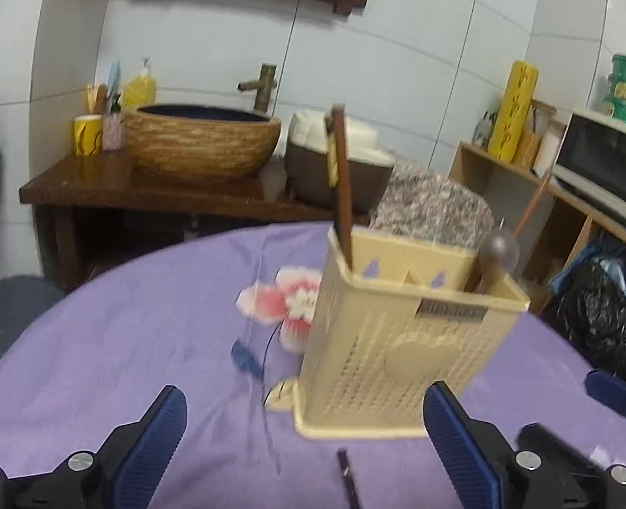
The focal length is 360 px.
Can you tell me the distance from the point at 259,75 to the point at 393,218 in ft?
1.838

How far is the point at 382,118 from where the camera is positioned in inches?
45.95

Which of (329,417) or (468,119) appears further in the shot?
(468,119)

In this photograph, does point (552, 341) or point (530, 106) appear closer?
point (552, 341)

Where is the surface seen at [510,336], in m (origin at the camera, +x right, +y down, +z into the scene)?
(0.291, 0.113, 0.465)

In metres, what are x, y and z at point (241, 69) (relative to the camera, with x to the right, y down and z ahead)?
(-0.214, -0.576, 0.999)

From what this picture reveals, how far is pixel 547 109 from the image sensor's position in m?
0.974

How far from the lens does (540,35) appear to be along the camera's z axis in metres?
1.013

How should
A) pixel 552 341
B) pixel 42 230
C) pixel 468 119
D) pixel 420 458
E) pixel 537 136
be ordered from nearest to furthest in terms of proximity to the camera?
pixel 420 458, pixel 552 341, pixel 42 230, pixel 537 136, pixel 468 119

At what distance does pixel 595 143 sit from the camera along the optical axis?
2.500ft

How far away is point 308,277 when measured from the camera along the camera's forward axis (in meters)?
0.483

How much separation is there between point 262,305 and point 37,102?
72.4cm

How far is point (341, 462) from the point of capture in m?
0.247

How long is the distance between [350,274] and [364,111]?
1077 mm

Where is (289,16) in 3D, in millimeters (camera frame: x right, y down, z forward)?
(-67, -742, 942)

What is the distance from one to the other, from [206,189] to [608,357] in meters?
0.953

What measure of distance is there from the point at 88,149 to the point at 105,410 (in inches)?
33.96

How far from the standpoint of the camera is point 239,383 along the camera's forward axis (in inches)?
11.69

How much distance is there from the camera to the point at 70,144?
82.3cm

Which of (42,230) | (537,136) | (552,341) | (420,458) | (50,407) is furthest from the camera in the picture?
(537,136)

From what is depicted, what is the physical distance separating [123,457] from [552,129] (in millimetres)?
1291

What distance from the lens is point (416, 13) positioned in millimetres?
993

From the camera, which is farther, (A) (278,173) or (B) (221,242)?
(A) (278,173)
